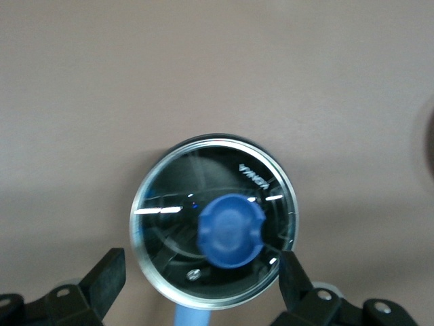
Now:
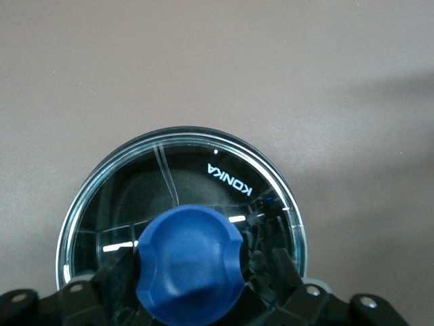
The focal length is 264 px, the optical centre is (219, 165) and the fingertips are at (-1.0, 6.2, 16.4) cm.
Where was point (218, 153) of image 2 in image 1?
[248, 157]
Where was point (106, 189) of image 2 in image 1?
[164, 171]
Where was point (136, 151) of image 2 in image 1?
[189, 148]
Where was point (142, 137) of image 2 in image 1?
[191, 140]
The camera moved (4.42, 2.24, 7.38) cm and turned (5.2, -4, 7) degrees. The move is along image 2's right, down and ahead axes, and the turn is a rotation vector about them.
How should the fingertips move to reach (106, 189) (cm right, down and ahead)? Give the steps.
Same point in image 1: (164, 171)
Lens distortion: small
Corrected for the turn = (164, 171) rotated by (-5.2, 4, -7) degrees = (185, 200)
Disparity in x = 185 - 106 = 79 px
Pixels from centre = 185 - 219 = -34 px
Depth = (focal length × move right - pixels from centre × move ahead) / disparity = (264 × 4.42 - (-34) × 7.38) / 79 = (1166.88 - (-250.92)) / 79 = 1417.8 / 79 = 17.9 cm
Right of the camera = (x - centre x) × depth / focal length = (106 - 219) × 17.9 / 264 = -7.7 cm
Down from the camera = (y - centre y) × depth / focal length = (189 - 165) × 17.9 / 264 = 1.6 cm
From the fingertips = (right, down, depth) - fingertips = (-7.7, 1.6, 17.9) - (-1.0, 6.2, 16.4) = (-6.7, -4.6, 1.5) cm
If I closed now, would that point be between the fingertips? no
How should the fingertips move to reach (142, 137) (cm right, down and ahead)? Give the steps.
Same point in image 1: (191, 140)
Lens distortion: small
Corrected for the turn = (191, 140) rotated by (-5.2, 4, -7) degrees = (208, 166)
Disparity in x = 208 - 142 = 66 px
Pixels from centre = 208 - 219 = -11 px
Depth = (focal length × move right - pixels from centre × move ahead) / disparity = (264 × 4.42 - (-11) × 7.38) / 66 = (1166.88 - (-81.18)) / 66 = 1248.06 / 66 = 18.9 cm
Right of the camera = (x - centre x) × depth / focal length = (142 - 219) × 18.9 / 264 = -5.5 cm
Down from the camera = (y - centre y) × depth / focal length = (137 - 165) × 18.9 / 264 = -2.0 cm
From the fingertips = (right, down, depth) - fingertips = (-5.5, -2.0, 18.9) - (-1.0, 6.2, 16.4) = (-4.5, -8.2, 2.5) cm
If I closed now, would that point be between the fingertips? no
